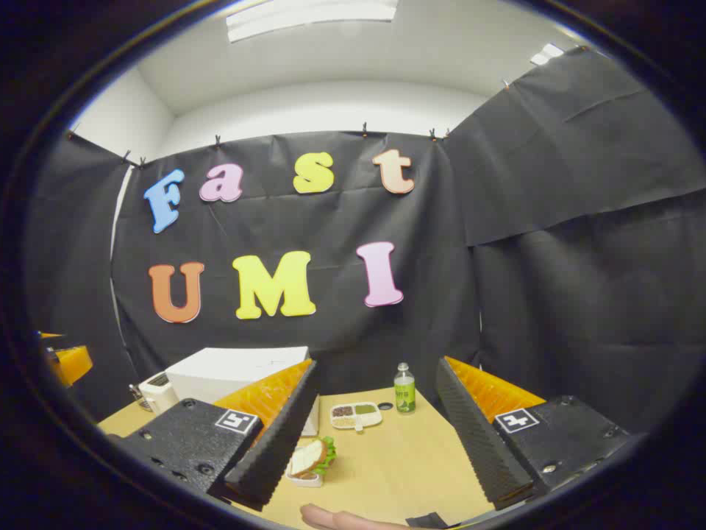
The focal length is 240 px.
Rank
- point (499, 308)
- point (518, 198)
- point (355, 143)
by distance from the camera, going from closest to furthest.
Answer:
point (518, 198) < point (499, 308) < point (355, 143)

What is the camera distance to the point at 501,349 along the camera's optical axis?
0.751m

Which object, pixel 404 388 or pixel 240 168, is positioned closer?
pixel 404 388

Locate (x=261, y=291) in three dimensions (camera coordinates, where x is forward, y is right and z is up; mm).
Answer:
(950, -395, -125)

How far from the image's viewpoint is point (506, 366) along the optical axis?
0.706 m

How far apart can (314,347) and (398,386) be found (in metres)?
0.437

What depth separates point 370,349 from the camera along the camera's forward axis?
923 mm

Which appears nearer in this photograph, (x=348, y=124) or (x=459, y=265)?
(x=459, y=265)

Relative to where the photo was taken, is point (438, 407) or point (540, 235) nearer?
point (540, 235)

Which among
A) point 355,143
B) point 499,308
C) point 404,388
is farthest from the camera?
point 355,143

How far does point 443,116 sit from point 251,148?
123.1 centimetres

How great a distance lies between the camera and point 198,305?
2.837 ft

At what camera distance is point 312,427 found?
1.620ft

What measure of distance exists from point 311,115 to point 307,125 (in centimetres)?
11.1

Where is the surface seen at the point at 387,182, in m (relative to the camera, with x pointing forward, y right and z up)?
(1.046, 0.157, 0.447)

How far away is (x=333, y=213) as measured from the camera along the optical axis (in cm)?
103.1

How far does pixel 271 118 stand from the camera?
105.0 cm

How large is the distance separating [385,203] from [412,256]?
303 millimetres

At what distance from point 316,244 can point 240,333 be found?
22.24 inches

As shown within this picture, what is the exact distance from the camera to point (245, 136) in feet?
3.261

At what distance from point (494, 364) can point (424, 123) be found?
1.596m

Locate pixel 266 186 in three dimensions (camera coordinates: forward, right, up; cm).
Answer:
(100.8, -41.5, 42.0)

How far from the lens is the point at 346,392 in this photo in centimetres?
88.2
